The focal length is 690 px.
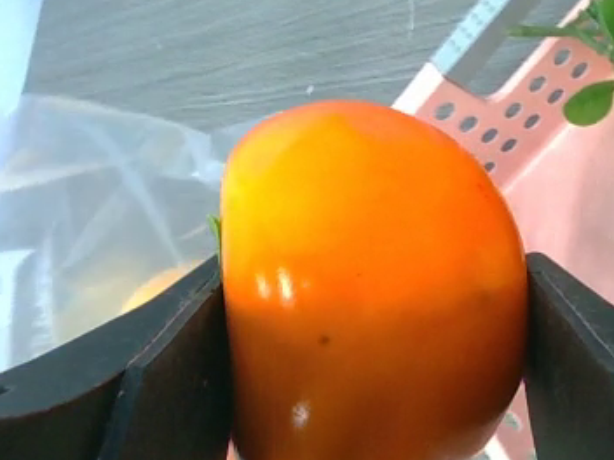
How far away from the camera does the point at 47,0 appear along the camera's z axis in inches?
30.48

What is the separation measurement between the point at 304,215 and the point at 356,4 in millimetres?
331

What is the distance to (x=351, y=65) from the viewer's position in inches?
16.00

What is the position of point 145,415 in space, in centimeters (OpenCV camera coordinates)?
(-2.0, 2.3, 9.2)

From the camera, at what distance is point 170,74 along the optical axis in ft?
1.825

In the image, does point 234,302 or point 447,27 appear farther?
point 447,27

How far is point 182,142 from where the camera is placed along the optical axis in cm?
51.8

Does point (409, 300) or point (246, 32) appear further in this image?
point (246, 32)

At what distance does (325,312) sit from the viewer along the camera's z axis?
10.7 centimetres

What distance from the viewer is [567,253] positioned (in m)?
0.285

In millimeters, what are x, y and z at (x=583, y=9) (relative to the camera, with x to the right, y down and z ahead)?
(104, -83, 242)

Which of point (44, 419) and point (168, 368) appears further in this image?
point (168, 368)

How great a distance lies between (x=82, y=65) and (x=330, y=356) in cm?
63.5

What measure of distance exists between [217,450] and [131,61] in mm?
532

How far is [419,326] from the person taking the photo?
0.107 metres

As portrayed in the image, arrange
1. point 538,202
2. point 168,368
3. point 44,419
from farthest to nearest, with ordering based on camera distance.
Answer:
point 538,202, point 168,368, point 44,419

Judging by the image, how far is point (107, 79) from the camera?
63.4 cm

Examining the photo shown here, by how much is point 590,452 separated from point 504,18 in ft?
0.591

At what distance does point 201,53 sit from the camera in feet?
1.737

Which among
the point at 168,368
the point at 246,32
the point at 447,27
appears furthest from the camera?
the point at 246,32

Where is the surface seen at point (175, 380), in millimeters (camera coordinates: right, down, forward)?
(-18, 21, 102)

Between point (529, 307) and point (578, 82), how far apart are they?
17.8cm

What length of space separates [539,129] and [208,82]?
293 mm
